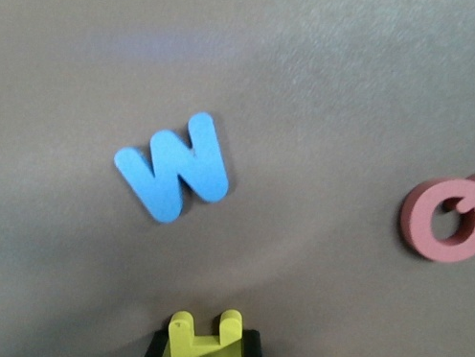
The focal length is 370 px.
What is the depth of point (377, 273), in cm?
15.1
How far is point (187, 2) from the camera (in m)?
0.131
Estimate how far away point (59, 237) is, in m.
0.149
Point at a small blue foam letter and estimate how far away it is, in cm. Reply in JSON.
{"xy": [197, 164], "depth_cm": 13.5}
